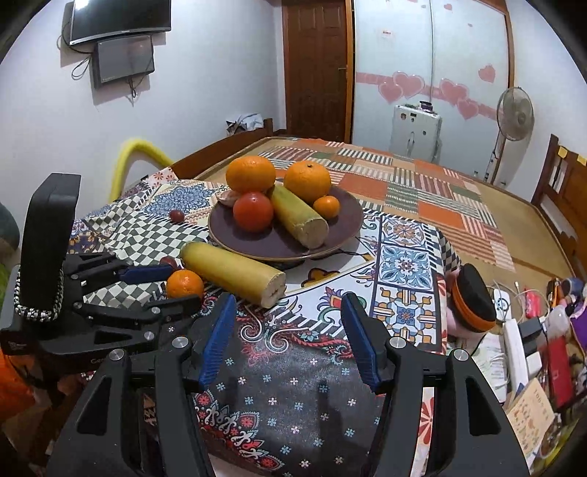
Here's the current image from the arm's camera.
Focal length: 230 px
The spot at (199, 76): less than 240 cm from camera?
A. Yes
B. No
A
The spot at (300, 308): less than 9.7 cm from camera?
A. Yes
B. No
B
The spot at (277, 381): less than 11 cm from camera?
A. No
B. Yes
A
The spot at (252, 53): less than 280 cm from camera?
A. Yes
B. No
A
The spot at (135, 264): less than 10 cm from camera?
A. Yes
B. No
B
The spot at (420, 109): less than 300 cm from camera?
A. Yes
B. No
A
